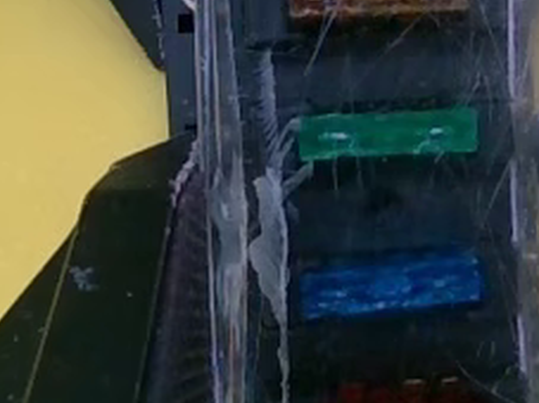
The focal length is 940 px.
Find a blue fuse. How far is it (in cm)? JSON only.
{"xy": [428, 278], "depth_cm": 9.4}
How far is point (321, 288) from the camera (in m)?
0.095
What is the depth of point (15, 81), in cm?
12.0
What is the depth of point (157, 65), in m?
0.113
